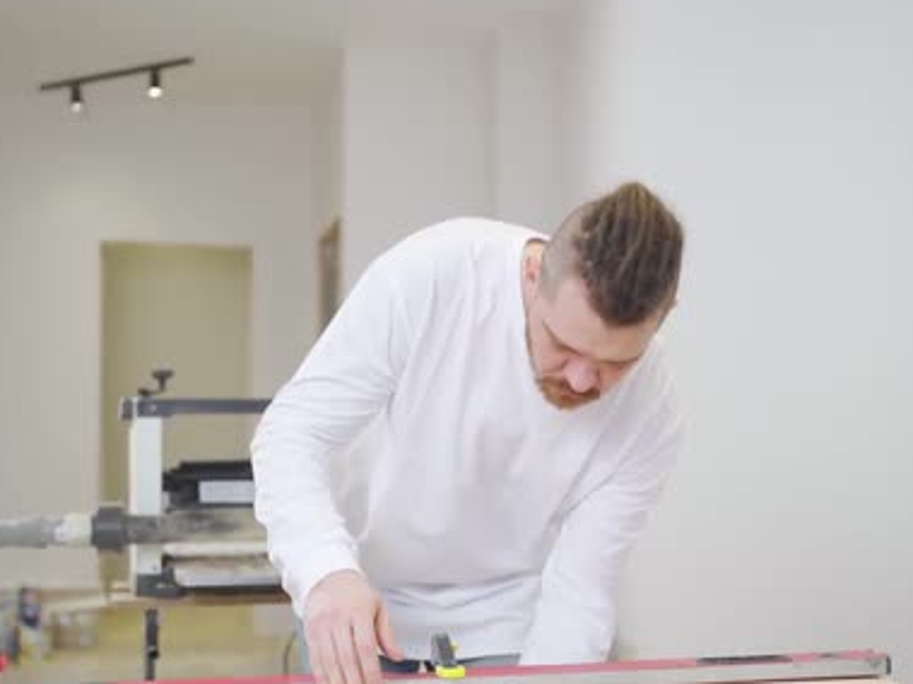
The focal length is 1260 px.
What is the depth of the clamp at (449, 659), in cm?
144.3
